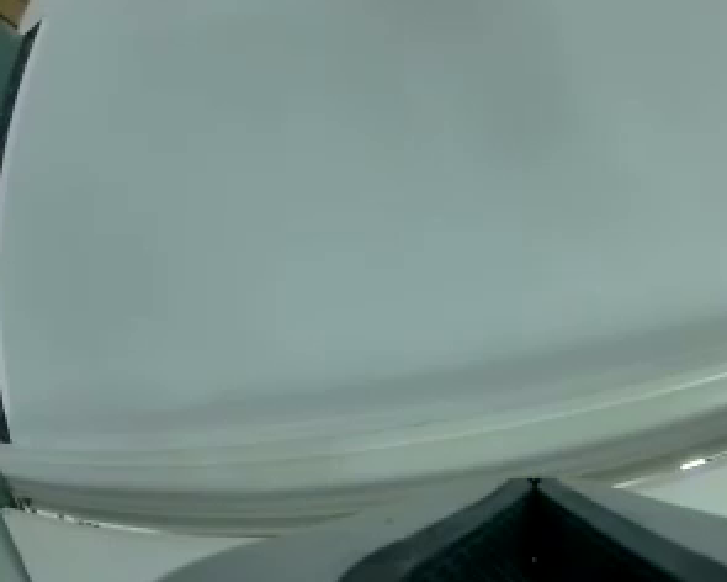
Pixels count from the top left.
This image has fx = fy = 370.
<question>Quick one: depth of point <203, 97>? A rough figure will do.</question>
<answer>roughly 55 cm</answer>
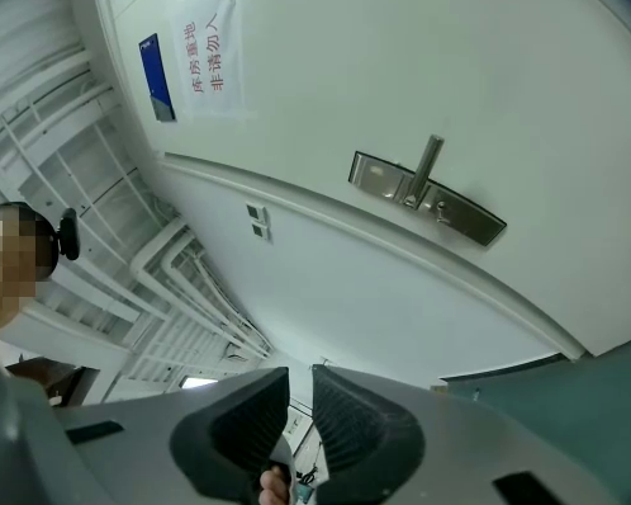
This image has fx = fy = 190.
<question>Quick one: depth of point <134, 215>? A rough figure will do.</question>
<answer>roughly 116 cm</answer>
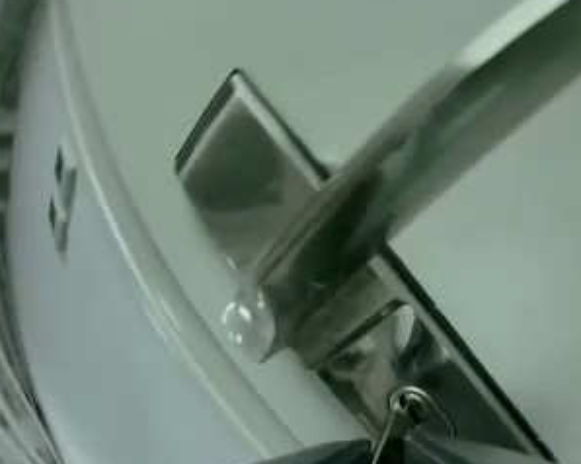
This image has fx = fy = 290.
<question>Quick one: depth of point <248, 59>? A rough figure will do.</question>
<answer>roughly 17 cm</answer>
